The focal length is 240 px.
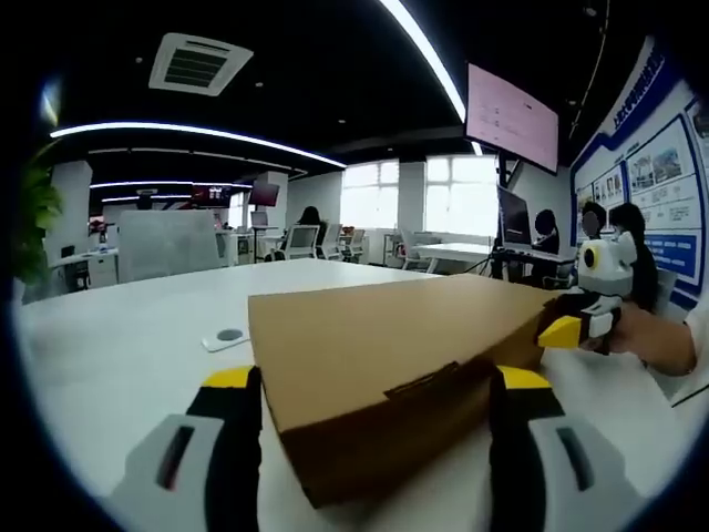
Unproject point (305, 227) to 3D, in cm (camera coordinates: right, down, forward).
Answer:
(-81.6, -51.7, 280.0)

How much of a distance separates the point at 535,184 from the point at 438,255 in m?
3.400

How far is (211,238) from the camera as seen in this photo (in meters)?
0.778

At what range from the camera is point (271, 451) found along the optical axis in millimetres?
117

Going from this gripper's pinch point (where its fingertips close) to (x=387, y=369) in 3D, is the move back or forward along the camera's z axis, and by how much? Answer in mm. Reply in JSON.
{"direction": "back", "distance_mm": 29}

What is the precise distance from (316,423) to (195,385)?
0.201 m

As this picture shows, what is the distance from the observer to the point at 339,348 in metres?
0.112

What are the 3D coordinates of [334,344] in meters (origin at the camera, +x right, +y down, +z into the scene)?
(-0.019, 0.039, 0.117)

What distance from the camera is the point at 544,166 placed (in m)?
0.803

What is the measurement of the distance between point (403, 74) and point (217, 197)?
2.901 meters

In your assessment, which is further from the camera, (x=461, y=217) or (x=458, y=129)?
(x=461, y=217)

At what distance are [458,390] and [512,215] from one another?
95.5cm

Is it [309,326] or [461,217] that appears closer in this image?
[309,326]

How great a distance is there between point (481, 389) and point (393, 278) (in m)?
0.596

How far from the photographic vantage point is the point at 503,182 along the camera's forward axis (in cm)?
87.6

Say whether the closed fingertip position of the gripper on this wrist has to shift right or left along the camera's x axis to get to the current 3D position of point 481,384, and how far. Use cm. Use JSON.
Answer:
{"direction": "right", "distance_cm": 6.9}

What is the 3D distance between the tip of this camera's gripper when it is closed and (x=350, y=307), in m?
0.060

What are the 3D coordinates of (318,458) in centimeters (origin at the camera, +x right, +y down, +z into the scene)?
(-1.9, 6.9, 6.3)

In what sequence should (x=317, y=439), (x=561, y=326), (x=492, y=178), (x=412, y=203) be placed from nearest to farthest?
(x=317, y=439) → (x=561, y=326) → (x=492, y=178) → (x=412, y=203)

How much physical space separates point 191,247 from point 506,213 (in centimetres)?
124.7

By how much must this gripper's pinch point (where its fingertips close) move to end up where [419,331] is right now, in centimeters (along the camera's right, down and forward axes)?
(3.2, -1.3, 1.1)

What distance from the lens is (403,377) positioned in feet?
0.292

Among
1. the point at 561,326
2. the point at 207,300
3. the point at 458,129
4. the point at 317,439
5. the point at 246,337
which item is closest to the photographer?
the point at 317,439

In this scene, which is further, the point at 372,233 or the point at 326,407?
the point at 372,233

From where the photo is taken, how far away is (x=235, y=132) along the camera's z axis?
2905mm

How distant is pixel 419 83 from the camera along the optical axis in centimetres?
224.5

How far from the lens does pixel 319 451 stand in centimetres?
6.3
